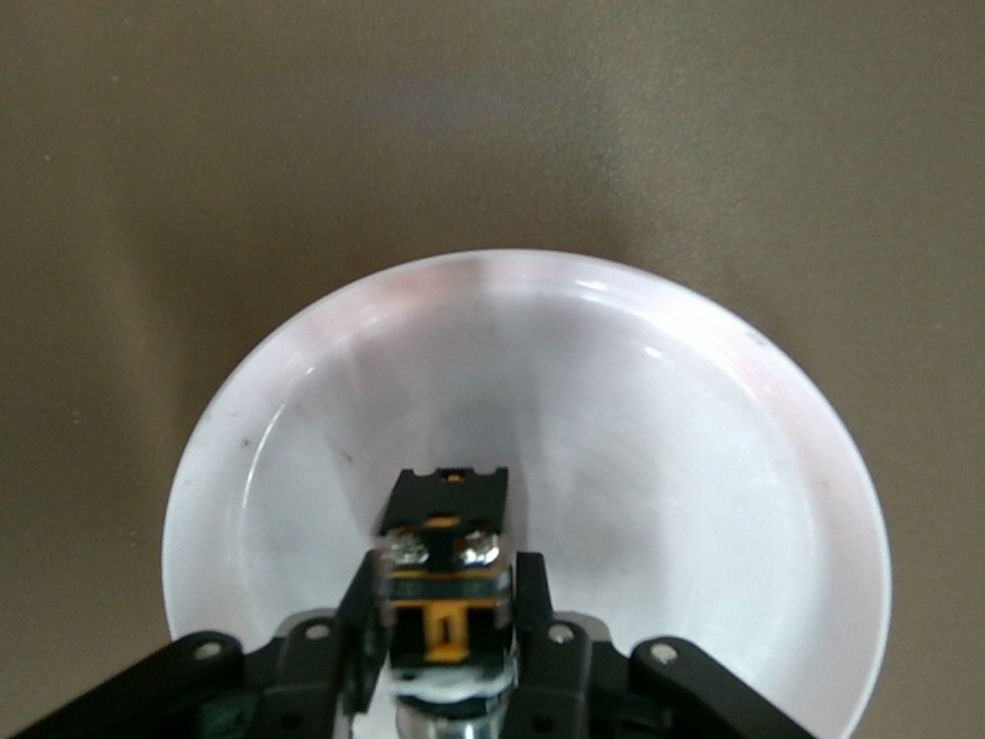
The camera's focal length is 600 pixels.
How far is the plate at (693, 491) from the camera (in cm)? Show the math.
Physical size ~ 16.7 cm
Edge pixels: (200, 419), (884, 524)
Apparent size = sqrt((884 - 200)**2 + (524 - 419)**2) = 692 px
Distance from the camera = focal length * physical size / apparent size = 600 * 16.7 / 692 = 14.5 cm
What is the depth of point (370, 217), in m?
0.150
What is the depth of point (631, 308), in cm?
14.0
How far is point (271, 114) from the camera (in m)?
0.146
